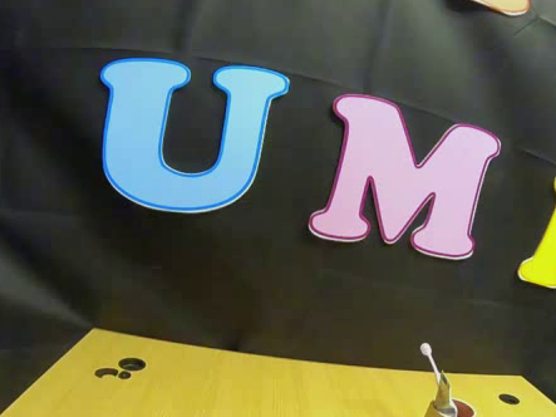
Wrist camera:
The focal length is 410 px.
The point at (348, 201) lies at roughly 736 mm from the camera.
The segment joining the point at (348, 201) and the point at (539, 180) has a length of 429 mm.
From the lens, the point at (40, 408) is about 431 mm away.
